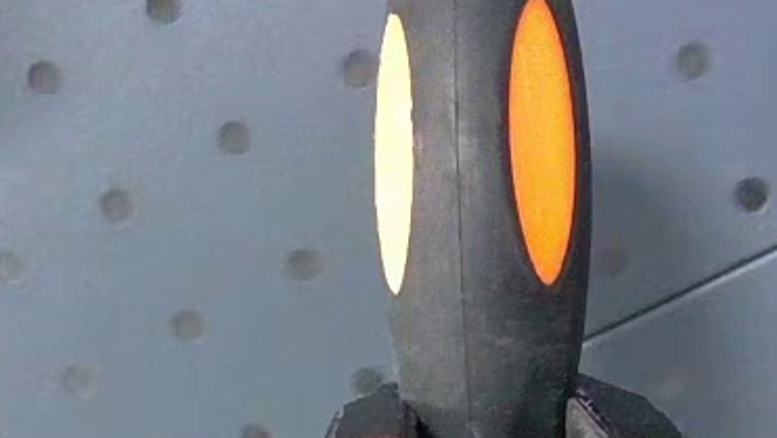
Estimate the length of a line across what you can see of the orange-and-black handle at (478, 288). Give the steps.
Physical span ≈ 2.1 cm
Opposite edges: (388, 288), (587, 288)
Span in pixels = 587 - 388 = 199 px
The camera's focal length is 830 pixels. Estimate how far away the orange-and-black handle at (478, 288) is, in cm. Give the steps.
Distance = focal length * physical span / span in pixels = 830 * 2.1 / 199 = 8.8 cm
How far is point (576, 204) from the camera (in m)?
0.09
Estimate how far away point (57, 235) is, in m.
0.16
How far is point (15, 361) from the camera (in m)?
0.17
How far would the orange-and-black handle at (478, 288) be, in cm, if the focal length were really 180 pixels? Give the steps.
Distance = focal length * physical span / span in pixels = 180 * 2.1 / 199 = 1.9 cm
